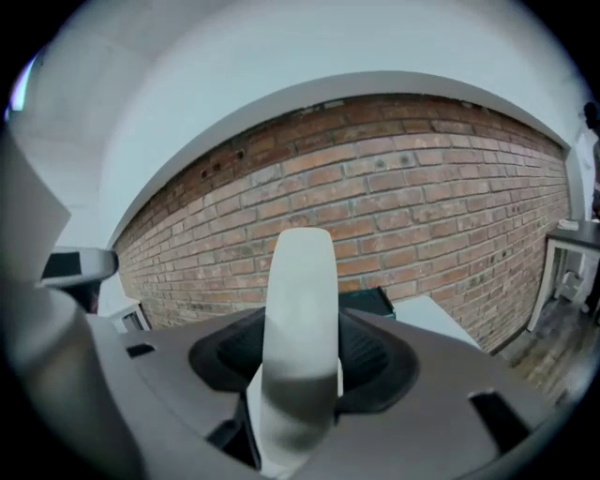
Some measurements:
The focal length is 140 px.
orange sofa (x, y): orange sofa not found
brick wall position in the image: (422, 197)
